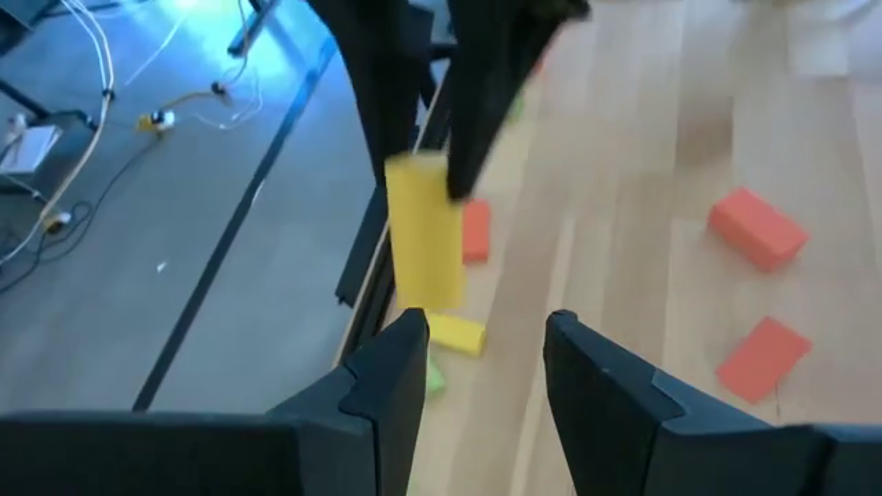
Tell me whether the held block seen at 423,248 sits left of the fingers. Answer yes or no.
yes
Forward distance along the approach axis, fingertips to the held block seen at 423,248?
7.1 cm
